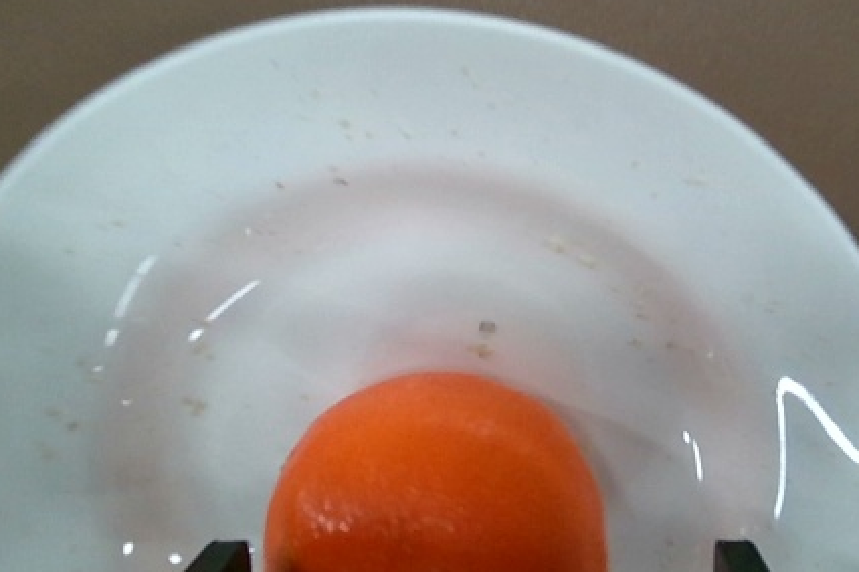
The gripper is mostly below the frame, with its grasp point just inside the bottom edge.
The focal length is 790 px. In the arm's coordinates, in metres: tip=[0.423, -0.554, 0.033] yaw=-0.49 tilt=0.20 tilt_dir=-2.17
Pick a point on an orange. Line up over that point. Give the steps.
Orange: at (437, 546)
Spot straight below the gripper: (484, 557)
Gap right in the picture ≈ -0.007 m
Gap up in the picture ≈ 0.013 m
Picture right, in the arm's axes = (cos(yaw), sin(yaw)) = (cos(-0.49), sin(-0.49)) = (0.882, -0.471)
Picture up, in the arm's axes = (-sin(yaw), cos(yaw)) = (0.471, 0.882)
Move = gap right × picture right + gap up × picture up = -0.007 × (0.882, -0.471) + 0.013 × (0.471, 0.882) = (0.000, 0.015) m
Goal = tip + move = (0.423, -0.554) + (0.000, 0.015) = (0.423, -0.539) m
Length of the move = √(0.000² + 0.015²) = 0.015 m
Lined up before moving (within 0.02 m)? 0.015 < 0.02, so yes
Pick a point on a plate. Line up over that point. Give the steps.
Plate: at (65, 294)
Spot straight below the gripper: (484, 557)
Gap right in the picture ≈ -0.093 m
Gap up in the picture ≈ 0.053 m
Picture right, in the arm's axes = (cos(yaw), sin(yaw)) = (cos(-0.49), sin(-0.49)) = (0.882, -0.471)
Picture up, in the arm's axes = (-sin(yaw), cos(yaw)) = (0.471, 0.882)
Move = gap right × picture right + gap up × picture up = -0.093 × (0.882, -0.471) + 0.053 × (0.471, 0.882) = (-0.057, 0.091) m
Goal = tip + move = (0.423, -0.554) + (-0.057, 0.091) = (0.366, -0.463) m
Length of the move = √((-0.057)² + 0.091²) = 0.107 m
Lined up before moving (within 0.02 m)? 0.107 ≥ 0.02, so no
